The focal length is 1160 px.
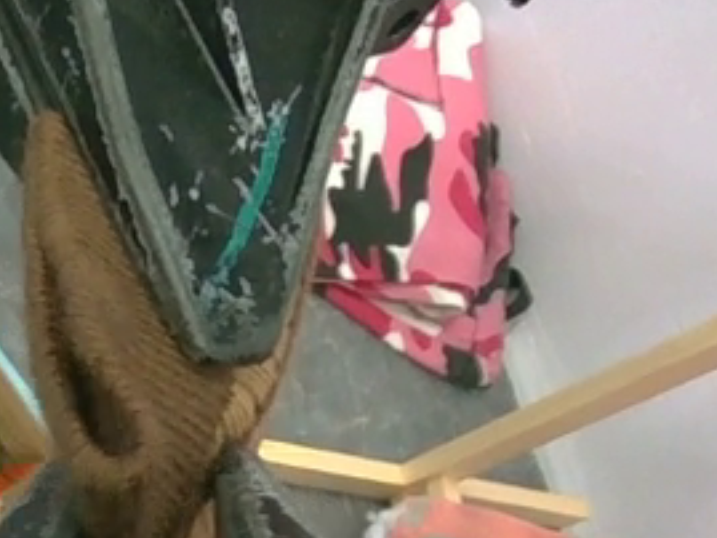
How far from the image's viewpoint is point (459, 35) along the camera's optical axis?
0.798 meters

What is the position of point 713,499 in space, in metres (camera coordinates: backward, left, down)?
(-0.695, -0.199, 0.133)

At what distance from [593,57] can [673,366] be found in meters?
0.308

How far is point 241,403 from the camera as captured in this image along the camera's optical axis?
141 millimetres

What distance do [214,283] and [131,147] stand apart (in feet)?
0.066

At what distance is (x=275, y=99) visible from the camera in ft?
0.536

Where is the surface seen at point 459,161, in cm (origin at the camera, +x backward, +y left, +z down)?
(-74.9, -5.9, -6.7)

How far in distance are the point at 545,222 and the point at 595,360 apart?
98 millimetres

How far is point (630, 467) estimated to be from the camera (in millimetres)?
735

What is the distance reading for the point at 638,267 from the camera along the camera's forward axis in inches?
29.15

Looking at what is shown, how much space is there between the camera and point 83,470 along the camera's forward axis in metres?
0.128

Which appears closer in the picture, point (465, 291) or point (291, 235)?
point (291, 235)

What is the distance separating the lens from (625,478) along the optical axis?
0.736 m

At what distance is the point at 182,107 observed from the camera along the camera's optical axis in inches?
6.02

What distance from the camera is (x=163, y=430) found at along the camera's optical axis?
134 millimetres

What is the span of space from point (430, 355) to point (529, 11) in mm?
252

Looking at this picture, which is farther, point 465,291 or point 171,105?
point 465,291

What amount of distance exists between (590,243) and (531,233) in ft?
0.148

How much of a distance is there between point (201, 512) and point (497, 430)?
463mm

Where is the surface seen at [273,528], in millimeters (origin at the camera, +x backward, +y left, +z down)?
(-109, 8, 25)
